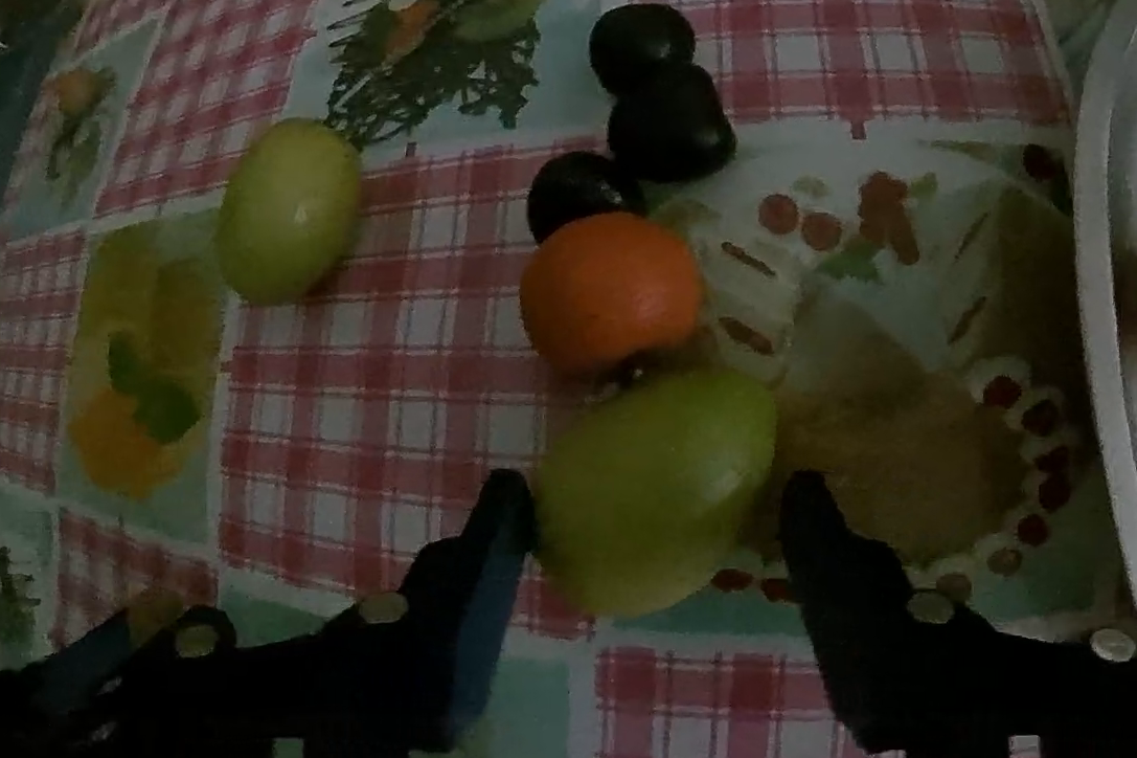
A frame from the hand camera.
Prompt: Does the width of the green fruit at (649, 488) exceed 60 mm?
a. Yes b. No
Response: b

Prompt: Please report the distance between the lens and the green fruit at (649, 488).
a. 69 mm b. 107 mm c. 44 mm d. 29 mm
Response: b

